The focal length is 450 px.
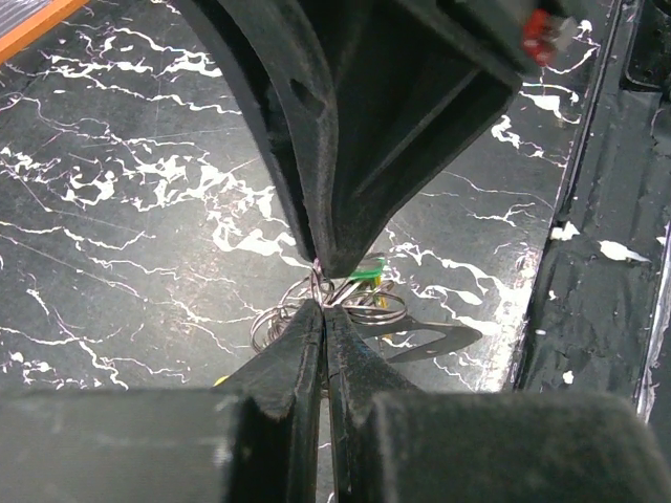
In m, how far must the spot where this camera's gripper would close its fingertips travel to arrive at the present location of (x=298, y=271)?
0.160

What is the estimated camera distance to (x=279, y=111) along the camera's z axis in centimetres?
11.1

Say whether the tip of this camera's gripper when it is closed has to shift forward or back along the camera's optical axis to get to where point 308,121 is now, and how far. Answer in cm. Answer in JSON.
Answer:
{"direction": "back", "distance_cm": 5.5}

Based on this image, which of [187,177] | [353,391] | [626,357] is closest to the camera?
[353,391]

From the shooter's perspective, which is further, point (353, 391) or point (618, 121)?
point (618, 121)

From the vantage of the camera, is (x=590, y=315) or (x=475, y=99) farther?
(x=590, y=315)

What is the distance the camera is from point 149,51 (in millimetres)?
393

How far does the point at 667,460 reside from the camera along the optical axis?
0.247 metres

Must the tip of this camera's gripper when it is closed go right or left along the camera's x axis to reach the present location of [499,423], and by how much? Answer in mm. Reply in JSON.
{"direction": "right", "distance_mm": 16}

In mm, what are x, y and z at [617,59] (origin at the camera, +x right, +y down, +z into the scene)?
(214, -146, 344)

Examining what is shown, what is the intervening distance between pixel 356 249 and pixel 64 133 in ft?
1.121

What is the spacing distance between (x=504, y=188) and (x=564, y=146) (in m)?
0.056

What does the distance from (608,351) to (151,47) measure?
0.423 m

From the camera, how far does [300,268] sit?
0.308 meters

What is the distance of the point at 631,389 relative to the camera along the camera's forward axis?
0.263 metres

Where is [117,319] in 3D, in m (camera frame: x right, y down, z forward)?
(-0.149, 0.046, 0.308)

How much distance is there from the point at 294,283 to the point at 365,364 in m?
0.217

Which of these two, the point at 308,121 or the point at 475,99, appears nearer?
the point at 308,121

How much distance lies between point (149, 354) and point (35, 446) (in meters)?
0.291

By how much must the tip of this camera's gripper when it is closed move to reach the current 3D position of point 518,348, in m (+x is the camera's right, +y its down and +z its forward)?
(0.117, 0.041, 0.129)

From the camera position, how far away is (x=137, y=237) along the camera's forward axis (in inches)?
12.94

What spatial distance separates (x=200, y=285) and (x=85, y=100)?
0.207m

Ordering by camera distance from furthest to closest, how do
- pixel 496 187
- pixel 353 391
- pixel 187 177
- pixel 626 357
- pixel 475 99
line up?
pixel 187 177, pixel 496 187, pixel 626 357, pixel 475 99, pixel 353 391

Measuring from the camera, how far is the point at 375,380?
0.082 meters

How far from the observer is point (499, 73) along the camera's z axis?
0.106 metres

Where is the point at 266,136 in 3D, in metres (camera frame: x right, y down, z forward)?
(-0.018, -0.030, 0.117)

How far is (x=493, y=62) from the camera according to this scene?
101 millimetres
